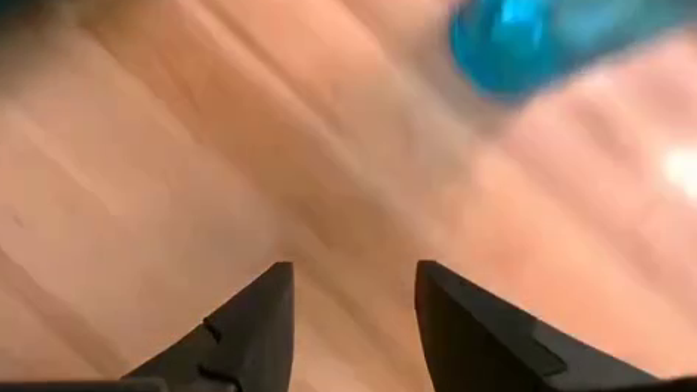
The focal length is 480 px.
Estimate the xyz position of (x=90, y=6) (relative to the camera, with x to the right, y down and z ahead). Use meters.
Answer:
(-0.106, -0.078, 0.190)

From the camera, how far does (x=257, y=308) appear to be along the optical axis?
0.077 m

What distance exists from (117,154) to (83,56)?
0.042 m

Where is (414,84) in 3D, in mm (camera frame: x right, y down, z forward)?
(32, -54, 236)

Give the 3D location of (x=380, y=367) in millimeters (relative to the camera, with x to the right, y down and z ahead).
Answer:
(13, 73, 204)

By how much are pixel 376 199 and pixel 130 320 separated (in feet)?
0.371

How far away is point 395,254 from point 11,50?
177 millimetres

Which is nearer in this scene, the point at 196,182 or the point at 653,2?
the point at 653,2

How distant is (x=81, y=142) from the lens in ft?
0.589

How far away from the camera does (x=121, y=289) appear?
0.575 ft

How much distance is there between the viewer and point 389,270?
21.4cm

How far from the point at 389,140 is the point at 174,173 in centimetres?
9.7

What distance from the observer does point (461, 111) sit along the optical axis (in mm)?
242

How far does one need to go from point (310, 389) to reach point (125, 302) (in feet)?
0.262

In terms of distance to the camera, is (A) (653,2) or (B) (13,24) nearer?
(A) (653,2)

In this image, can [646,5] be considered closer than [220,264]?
Yes

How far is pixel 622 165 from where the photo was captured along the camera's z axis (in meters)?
0.270

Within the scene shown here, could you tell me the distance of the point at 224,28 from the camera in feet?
0.681

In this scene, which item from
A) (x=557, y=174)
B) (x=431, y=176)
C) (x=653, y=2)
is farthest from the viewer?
(x=557, y=174)

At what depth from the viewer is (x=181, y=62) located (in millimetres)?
199

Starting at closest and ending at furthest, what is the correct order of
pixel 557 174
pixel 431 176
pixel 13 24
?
pixel 13 24 → pixel 431 176 → pixel 557 174

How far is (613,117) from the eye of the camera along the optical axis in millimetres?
275

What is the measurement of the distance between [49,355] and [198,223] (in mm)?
71
